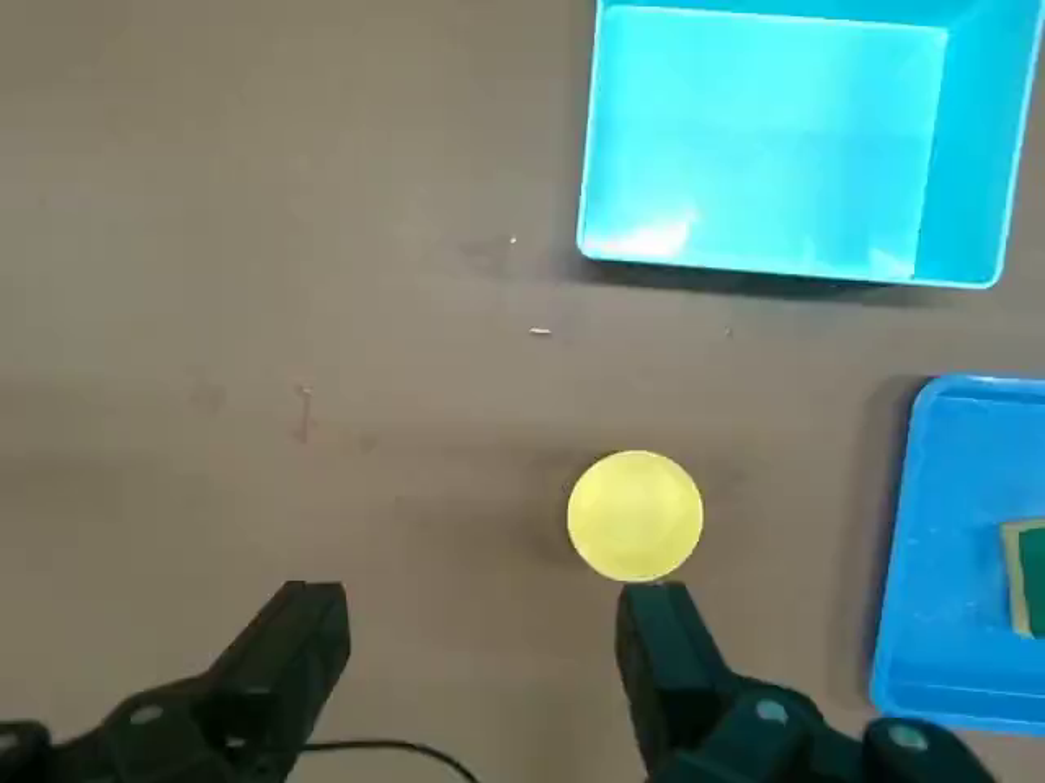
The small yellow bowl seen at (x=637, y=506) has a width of 11.9 centimeters.
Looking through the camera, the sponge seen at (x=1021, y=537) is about 57.4 centimeters away.
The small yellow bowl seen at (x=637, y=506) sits 57.9 centimeters from the camera.
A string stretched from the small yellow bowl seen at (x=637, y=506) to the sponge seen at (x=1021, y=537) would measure 35.3 centimeters.
